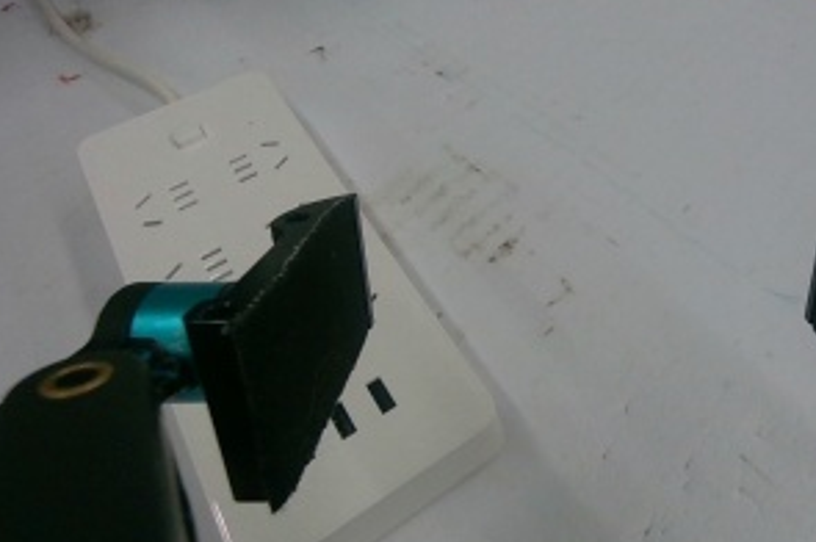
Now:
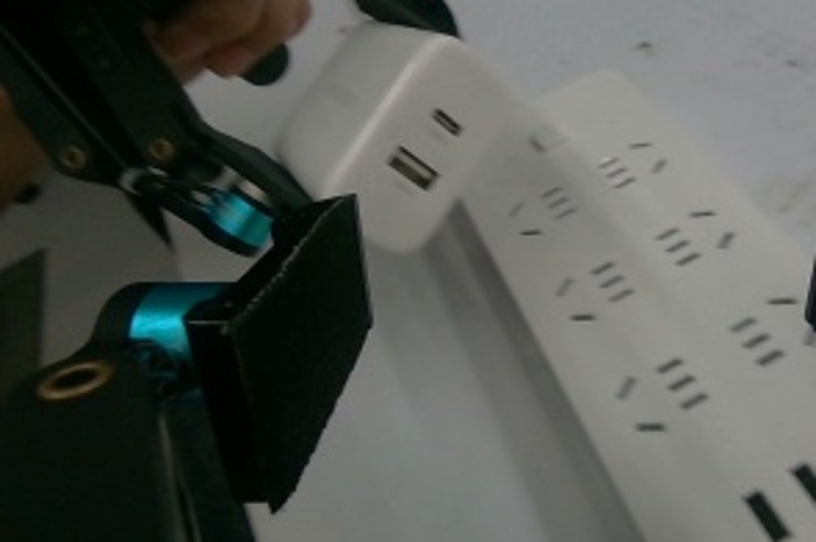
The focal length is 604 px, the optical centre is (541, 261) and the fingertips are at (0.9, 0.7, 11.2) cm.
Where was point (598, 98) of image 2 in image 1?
[242, 99]
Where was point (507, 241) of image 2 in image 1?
[128, 232]
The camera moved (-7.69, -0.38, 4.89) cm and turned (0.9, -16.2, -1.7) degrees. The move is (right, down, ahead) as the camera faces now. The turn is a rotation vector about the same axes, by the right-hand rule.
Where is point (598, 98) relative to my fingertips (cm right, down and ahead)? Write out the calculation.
Same point in image 1: (242, 99)
Lens distortion: small
Without the rotation = (242, 99) rotated by (-0.9, 16.2, 1.7) degrees = (438, 117)
Parallax in x = 438 − 598 = -160 px
Pixels from centre = 438 − 541 = -103 px
Depth = (focal length × move right − pixels from centre × move ahead) / parallax = (604 × (-7.69) − (-103) × 4.89) / (-160) = (-4644.76 − (-503.67)) / (-160) = -4141.09 / (-160) = 25.9 cm
Right of the camera = (x − centre x) × depth / focal length = (598 − 541) × 25.9 / 604 = 2.4 cm
Down from the camera = (y − centre y) × depth / focal length = (98 − 261) × 25.9 / 604 = -7.0 cm
From the fingertips = (right, down, depth) − fingertips = (2.4, -7.0, 25.9) − (0.9, 0.7, 11.2) = (1.5, -7.7, 14.7) cm
Would the fingertips close on that exact spot? no
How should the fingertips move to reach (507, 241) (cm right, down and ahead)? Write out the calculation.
Same point in image 1: (128, 232)
Lens distortion: small
Without the rotation = (128, 232) rotated by (-0.9, 16.2, 1.7) degrees = (344, 236)
Parallax in x = 344 − 507 = -163 px
Pixels from centre = 344 − 541 = -197 px
Depth = (focal length × move right − pixels from centre × move ahead) / parallax = (604 × (-7.69) − (-197) × 4.89) / (-163) = (-4644.76 − (-963.33)) / (-163) = -3681.43 / (-163) = 22.6 cm
Right of the camera = (x − centre x) × depth / focal length = (507 − 541) × 22.6 / 604 = -1.3 cm
Down from the camera = (y − centre y) × depth / focal length = (241 − 261) × 22.6 / 604 = -0.7 cm
From the fingertips = (right, down, depth) − fingertips = (-1.3, -0.7, 22.6) − (0.9, 0.7, 11.2) = (-2.2, -1.4, 11.4) cm
Would the fingertips close on that exact spot? no
